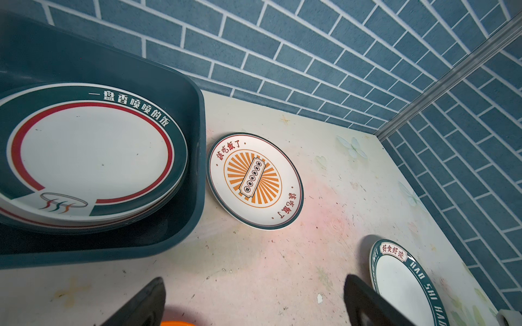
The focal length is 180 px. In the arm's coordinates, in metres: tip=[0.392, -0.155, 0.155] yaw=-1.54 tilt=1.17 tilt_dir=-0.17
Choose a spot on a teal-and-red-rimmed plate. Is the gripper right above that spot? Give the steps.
Teal-and-red-rimmed plate: pixel (95, 153)
Going straight down, the gripper lands at: (194, 308)
Error right in the image: about -0.143 m
Error up in the image: about 0.135 m
Image right, in the arm's axes = (cos(yaw), sin(yaw)) = (cos(-1.54), sin(-1.54)) = (0.031, -1.000)
Image up, in the arm's axes = (-sin(yaw), cos(yaw)) = (1.000, 0.031)
Move = error right * image right + error up * image up = -0.143 * (0.031, -1.000) + 0.135 * (1.000, 0.031) = (0.131, 0.147) m
New position = tip + move = (0.392, -0.155) + (0.131, 0.147) = (0.523, -0.008) m
Distance to move = sqrt(0.131^2 + 0.147^2) = 0.197 m
Lined up (within 0.02 m)? 0.197 >= 0.02, so no
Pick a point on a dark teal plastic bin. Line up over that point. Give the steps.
Dark teal plastic bin: pixel (44, 56)
Going straight down, the gripper lands at: (194, 308)
Error right in the image: about -0.236 m
Error up in the image: about 0.237 m
Image right, in the arm's axes = (cos(yaw), sin(yaw)) = (cos(-1.54), sin(-1.54)) = (0.031, -1.000)
Image up, in the arm's axes = (-sin(yaw), cos(yaw)) = (1.000, 0.031)
Move = error right * image right + error up * image up = -0.236 * (0.031, -1.000) + 0.237 * (1.000, 0.031) = (0.230, 0.243) m
New position = tip + move = (0.392, -0.155) + (0.230, 0.243) = (0.622, 0.088) m
Distance to move = sqrt(0.230^2 + 0.243^2) = 0.335 m
Already lined up (within 0.02 m)? 0.335 >= 0.02, so no
